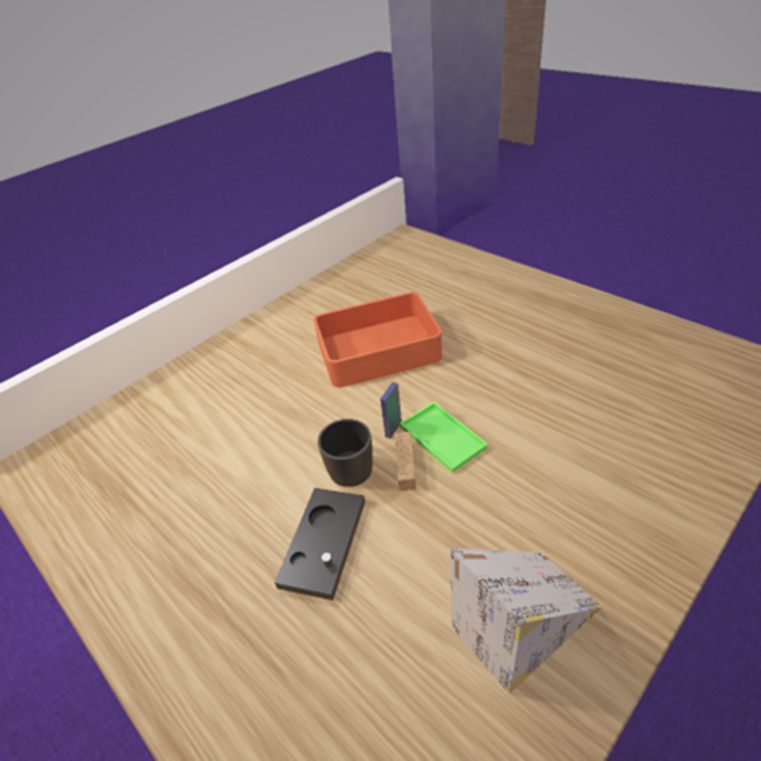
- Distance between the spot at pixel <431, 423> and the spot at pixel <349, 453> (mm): 134 millimeters
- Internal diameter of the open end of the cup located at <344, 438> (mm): 67 millimeters
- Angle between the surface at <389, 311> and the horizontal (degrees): 90 deg
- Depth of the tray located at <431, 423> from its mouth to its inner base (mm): 8 millimeters
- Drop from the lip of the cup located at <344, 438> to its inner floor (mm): 62 millimeters
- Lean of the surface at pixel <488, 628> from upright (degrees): 0 deg
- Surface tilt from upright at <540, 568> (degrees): 42 deg
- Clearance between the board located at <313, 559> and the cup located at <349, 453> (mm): 16 millimeters
